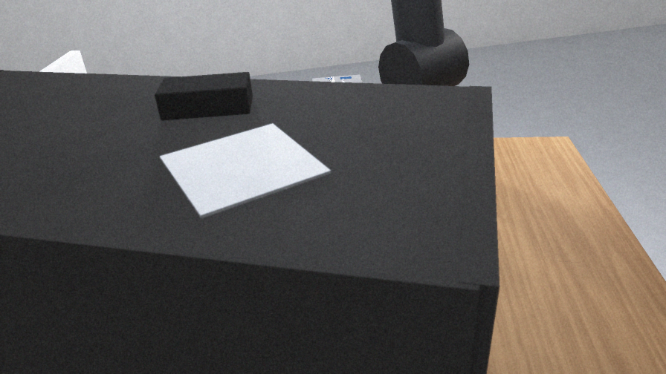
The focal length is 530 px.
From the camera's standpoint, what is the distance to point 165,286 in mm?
295

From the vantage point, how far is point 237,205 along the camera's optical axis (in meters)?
0.317

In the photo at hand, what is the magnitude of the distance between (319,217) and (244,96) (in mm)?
160

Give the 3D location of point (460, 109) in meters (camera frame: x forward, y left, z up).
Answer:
(0.415, -0.099, 0.060)

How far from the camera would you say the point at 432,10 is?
2.750ft

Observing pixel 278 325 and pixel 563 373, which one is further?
pixel 563 373

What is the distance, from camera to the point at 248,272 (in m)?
0.275

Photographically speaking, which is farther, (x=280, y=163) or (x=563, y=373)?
(x=563, y=373)

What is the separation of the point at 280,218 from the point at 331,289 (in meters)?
0.057

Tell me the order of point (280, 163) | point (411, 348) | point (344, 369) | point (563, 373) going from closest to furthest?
point (411, 348) < point (344, 369) < point (280, 163) < point (563, 373)

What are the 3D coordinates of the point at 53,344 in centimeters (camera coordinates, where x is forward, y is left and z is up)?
(35.2, 18.4, -10.4)

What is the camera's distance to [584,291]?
0.706m

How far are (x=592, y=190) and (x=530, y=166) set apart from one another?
11.7 centimetres

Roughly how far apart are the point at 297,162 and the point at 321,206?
5.3 cm

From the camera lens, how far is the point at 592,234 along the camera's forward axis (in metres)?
0.807

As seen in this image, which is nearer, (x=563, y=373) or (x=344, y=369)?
(x=344, y=369)

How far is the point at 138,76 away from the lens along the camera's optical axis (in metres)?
0.520

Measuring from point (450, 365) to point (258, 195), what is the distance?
5.68 inches

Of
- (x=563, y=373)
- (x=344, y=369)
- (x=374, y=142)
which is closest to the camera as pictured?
(x=344, y=369)

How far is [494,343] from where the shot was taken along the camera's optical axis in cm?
64.0

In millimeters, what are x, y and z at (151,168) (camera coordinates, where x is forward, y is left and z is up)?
(361, 123, 12)

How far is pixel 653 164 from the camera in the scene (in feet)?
8.042

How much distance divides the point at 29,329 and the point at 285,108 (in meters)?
0.240
